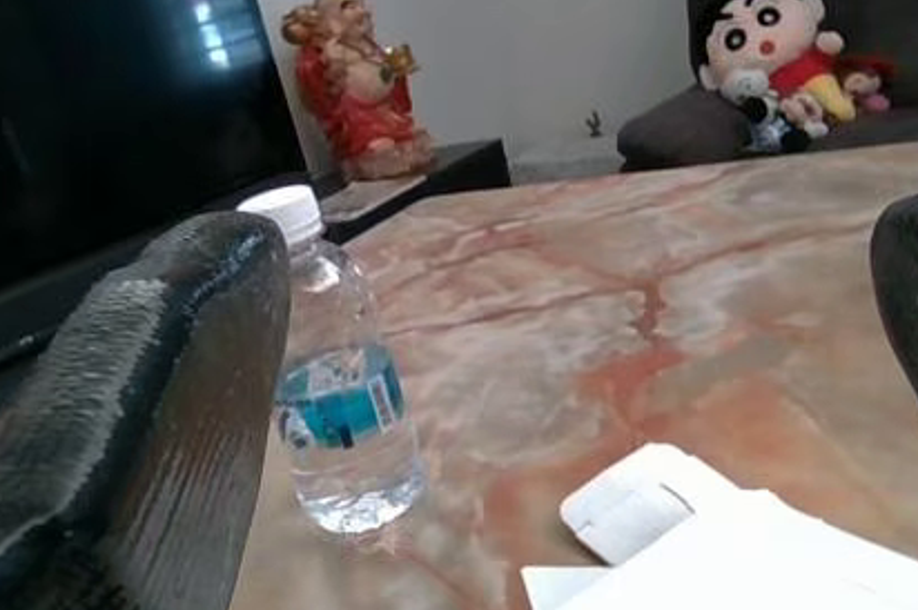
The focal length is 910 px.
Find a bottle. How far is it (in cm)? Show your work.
Location: (346, 430)
Edge pixels: (286, 188), (371, 527)
Span in the image = √((371 − 286)² + (527 − 188)²) = 349 px
Physical span ≈ 13.4 cm
Depth = focal length × physical span / span in the image = 910 × 13.4 / 349 = 34.9 cm
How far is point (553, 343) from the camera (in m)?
0.487
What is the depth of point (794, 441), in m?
0.342
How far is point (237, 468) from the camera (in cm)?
8.0
